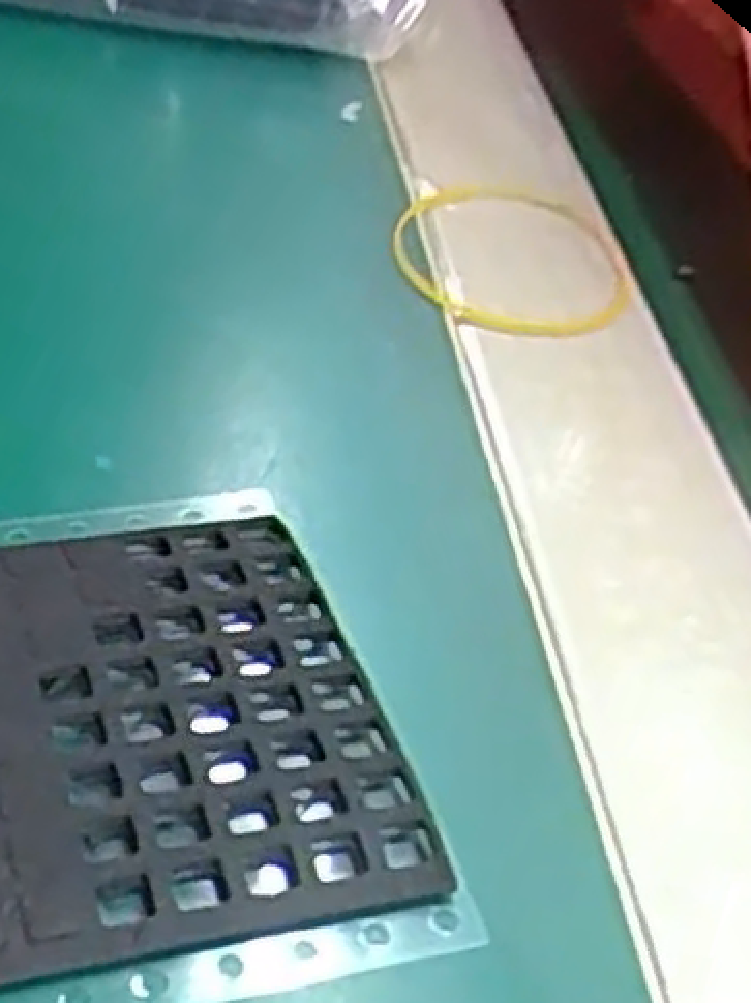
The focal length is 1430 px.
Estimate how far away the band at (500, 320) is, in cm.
27.2
